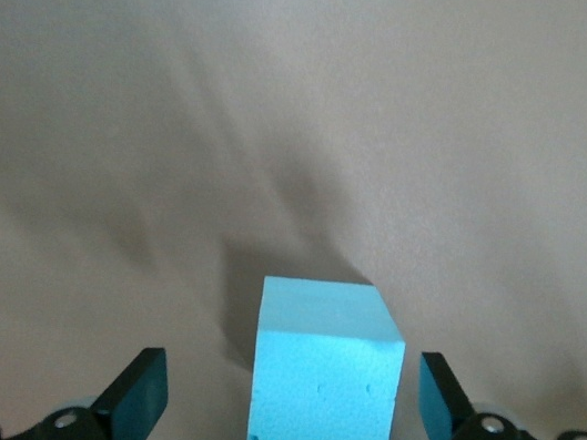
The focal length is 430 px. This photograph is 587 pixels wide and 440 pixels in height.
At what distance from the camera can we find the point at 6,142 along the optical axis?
0.684 feet

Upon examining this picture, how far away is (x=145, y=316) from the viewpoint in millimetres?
228

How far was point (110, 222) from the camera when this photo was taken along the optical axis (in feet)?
0.713

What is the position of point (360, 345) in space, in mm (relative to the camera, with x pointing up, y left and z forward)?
(-47, -25, 161)

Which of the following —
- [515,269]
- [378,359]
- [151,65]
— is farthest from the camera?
[515,269]

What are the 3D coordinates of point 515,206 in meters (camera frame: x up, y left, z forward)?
(0.007, -0.117, 0.219)

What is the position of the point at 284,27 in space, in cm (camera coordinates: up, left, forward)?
(9.0, 0.4, 19.9)

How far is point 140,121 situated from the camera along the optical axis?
0.207 metres

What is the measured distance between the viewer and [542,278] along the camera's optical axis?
0.746 feet

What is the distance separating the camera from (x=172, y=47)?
20.0 centimetres

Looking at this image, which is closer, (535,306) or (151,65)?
(151,65)

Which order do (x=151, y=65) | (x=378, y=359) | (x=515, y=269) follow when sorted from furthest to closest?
(x=515, y=269)
(x=151, y=65)
(x=378, y=359)

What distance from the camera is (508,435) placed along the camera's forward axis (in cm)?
9.9

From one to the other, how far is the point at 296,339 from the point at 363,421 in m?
0.044

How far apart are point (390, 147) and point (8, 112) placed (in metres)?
0.181

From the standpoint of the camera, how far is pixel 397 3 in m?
0.197

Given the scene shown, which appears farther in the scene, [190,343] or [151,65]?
[190,343]

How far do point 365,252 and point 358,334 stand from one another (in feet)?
0.212

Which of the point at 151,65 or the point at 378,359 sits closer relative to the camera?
the point at 378,359

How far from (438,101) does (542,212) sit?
0.270 ft

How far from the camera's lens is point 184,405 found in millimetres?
239

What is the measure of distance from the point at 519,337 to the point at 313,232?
0.133 metres

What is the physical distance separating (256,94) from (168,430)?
0.187 meters
